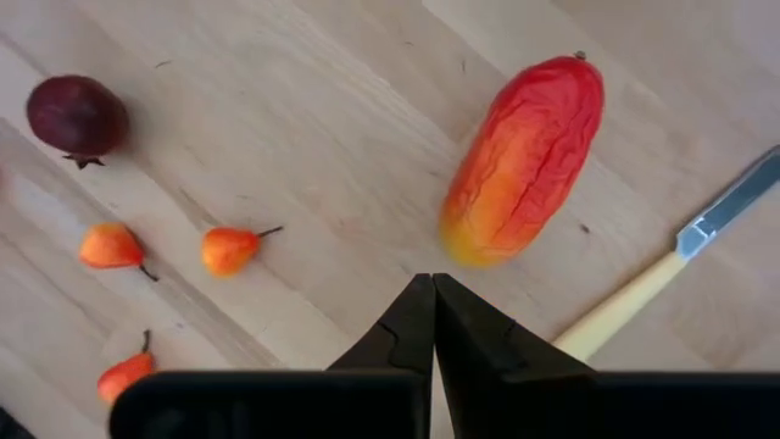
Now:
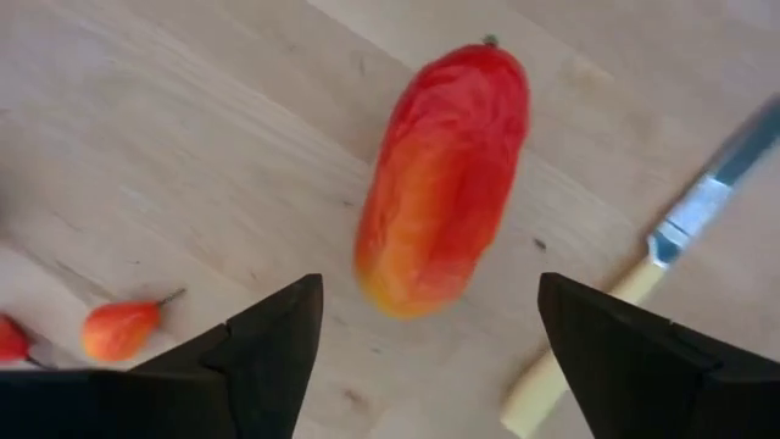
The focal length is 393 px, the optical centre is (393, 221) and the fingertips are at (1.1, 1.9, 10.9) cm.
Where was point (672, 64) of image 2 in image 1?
[711, 98]
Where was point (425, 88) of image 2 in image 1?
[528, 82]
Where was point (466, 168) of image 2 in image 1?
[551, 148]
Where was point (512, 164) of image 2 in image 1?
[585, 150]
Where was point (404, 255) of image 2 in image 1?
[491, 208]
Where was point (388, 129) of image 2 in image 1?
[490, 112]
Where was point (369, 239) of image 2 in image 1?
[461, 194]
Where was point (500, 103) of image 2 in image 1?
[583, 102]
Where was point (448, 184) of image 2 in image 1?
[536, 158]
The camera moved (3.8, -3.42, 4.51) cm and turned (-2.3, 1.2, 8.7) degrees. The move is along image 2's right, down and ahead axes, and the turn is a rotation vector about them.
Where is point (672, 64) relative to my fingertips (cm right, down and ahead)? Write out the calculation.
Same point in image 1: (711, 98)
Lens distortion: small
Corrected for the turn = (711, 98) rotated by (2.3, -1.2, -8.7) degrees = (679, 36)
Shift in y = 36 - 64 = -28 px
Pixels from centre = 36 - 221 = -185 px
Depth = (focal length * move down - pixels from centre * move ahead) / shift = (393 * (-3.42) - (-185) * 4.51) / (-28) = (-1344.06 - (-834.35)) / (-28) = -509.71 / (-28) = 18.2 cm
Right of the camera ~ 13.1 cm
Down from the camera ~ -7.4 cm
Offset = (right, down, depth) - fingertips = (13.1, -7.4, 18.2) - (1.1, 1.9, 10.9) = (12.0, -9.3, 7.3) cm
Is that point where the fingertips would close? no
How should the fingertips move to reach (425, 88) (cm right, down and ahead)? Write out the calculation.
Same point in image 1: (528, 82)
Lens distortion: small
Corrected for the turn = (528, 82) rotated by (2.3, -1.2, -8.7) degrees = (497, 46)
Shift in x = 497 - 425 = 72 px
Pixels from centre = 497 - 393 = 104 px
Depth = (focal length * move right - pixels from centre * move ahead) / shift = (393 * 3.8 - 104 * 4.51) / 72 = (1493.4 - 469.04) / 72 = 1024.36 / 72 = 14.2 cm
Right of the camera = (x - centre x) * depth / focal length = (425 - 393) * 14.2 / 393 = 1.2 cm
Down from the camera = (y - centre y) * depth / focal length = (88 - 221) * 14.2 / 393 = -4.8 cm
Offset = (right, down, depth) - fingertips = (1.2, -4.8, 14.2) - (1.1, 1.9, 10.9) = (0.1, -6.7, 3.3) cm
Is that point where the fingertips would close? no
